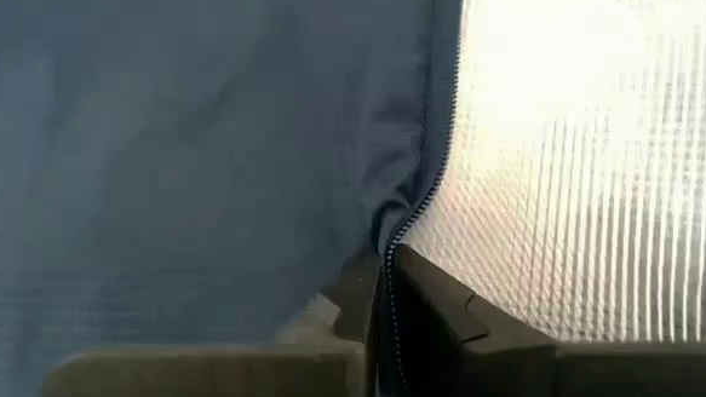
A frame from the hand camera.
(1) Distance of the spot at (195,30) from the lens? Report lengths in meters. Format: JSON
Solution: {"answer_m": 0.151}
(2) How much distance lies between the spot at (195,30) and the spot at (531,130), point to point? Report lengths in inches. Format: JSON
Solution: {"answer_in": 5.0}
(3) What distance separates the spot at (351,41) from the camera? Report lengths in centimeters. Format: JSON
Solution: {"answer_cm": 13.1}
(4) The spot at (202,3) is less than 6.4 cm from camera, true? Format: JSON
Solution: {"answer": false}
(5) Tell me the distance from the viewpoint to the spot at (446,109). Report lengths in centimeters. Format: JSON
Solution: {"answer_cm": 11.8}
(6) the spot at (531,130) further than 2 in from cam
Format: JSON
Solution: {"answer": true}
